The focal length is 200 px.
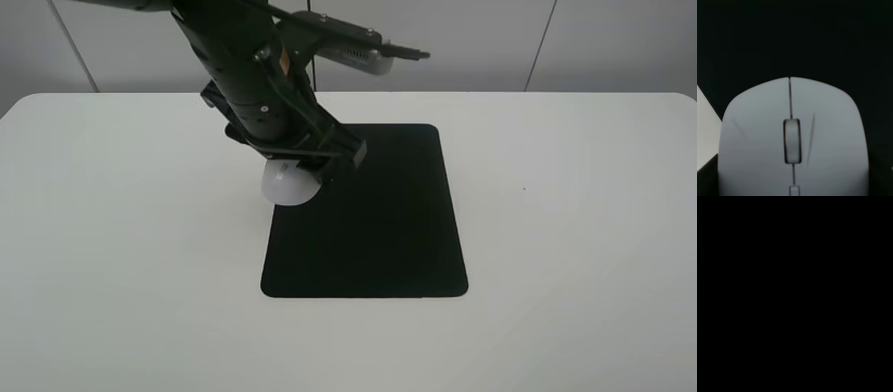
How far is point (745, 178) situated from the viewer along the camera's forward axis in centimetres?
8.9

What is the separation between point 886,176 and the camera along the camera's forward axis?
9.1 centimetres

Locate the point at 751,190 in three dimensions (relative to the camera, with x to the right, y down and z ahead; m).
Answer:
(-0.019, 0.040, 0.089)

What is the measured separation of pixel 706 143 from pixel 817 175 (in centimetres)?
14.6

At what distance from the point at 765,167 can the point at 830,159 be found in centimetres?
2.9

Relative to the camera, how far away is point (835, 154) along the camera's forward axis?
9.2cm

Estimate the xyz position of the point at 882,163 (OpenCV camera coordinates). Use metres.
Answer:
(0.041, 0.031, 0.098)

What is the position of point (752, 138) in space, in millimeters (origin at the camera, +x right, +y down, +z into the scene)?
(-19, 18, 90)

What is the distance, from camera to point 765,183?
0.089 meters

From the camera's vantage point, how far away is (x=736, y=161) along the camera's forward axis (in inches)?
3.53

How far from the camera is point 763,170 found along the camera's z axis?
9.0 centimetres

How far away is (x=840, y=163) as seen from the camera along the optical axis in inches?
3.62

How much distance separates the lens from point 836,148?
0.302 feet

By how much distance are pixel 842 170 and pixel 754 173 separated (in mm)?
38

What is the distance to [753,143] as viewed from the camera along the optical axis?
9.0 centimetres
